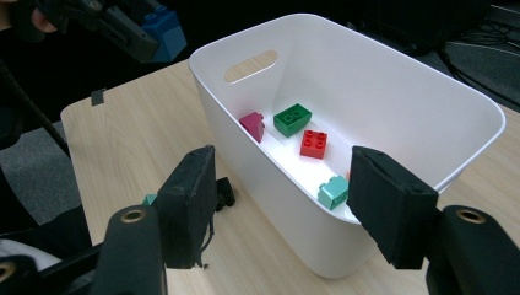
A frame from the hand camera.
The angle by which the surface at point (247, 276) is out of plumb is 90°.
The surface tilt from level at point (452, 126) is 84°.
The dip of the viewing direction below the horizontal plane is 49°.
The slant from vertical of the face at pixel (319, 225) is 3°.
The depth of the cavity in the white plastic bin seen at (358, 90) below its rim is 14 centimetres.
